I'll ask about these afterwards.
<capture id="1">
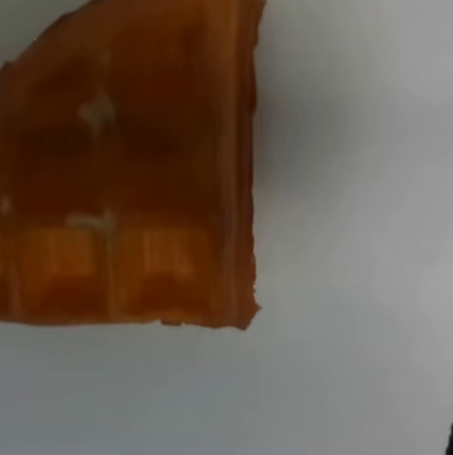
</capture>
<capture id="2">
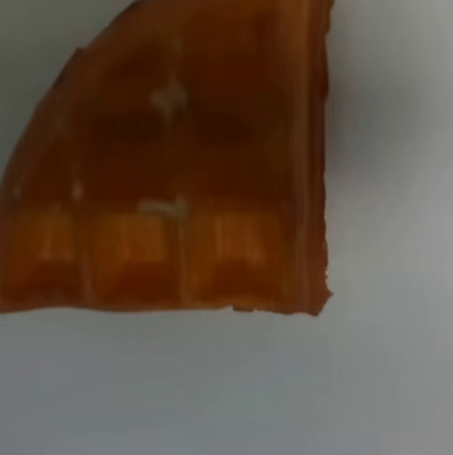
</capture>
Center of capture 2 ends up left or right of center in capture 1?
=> left
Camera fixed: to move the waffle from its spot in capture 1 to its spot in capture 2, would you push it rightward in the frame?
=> yes
